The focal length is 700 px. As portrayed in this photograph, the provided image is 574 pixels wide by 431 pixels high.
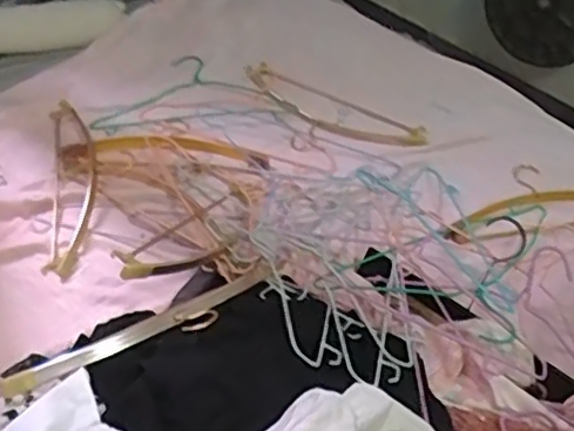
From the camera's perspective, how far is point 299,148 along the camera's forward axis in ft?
4.01

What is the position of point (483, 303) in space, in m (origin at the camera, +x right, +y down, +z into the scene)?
(0.266, 0.119, 0.948)

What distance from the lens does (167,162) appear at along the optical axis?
3.947ft

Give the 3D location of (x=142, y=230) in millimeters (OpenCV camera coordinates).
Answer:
(-228, 24, 1123)

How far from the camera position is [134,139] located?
1.23m

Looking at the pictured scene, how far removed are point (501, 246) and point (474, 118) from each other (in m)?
0.29

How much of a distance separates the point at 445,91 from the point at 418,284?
46.7 centimetres

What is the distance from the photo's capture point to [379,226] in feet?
3.75

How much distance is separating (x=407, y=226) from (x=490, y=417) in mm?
319

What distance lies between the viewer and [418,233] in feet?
3.51

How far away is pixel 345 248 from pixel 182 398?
0.41 m

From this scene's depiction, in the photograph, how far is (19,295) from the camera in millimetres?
1062

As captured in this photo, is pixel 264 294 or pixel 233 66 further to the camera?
pixel 233 66

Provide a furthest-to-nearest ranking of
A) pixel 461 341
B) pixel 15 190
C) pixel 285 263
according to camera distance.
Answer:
pixel 15 190 → pixel 285 263 → pixel 461 341

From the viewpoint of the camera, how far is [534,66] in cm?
171.9

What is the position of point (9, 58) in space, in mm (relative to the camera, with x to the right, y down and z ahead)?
(-525, -299, 1346)

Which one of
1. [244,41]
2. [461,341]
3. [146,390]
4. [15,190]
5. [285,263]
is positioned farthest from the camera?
[244,41]

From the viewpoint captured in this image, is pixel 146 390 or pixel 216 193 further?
pixel 216 193

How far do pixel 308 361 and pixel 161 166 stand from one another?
503 mm

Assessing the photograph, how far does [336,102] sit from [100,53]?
46.9 centimetres

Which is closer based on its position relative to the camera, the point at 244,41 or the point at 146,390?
the point at 146,390

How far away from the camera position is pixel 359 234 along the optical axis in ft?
3.78

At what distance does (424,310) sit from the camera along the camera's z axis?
0.99 metres
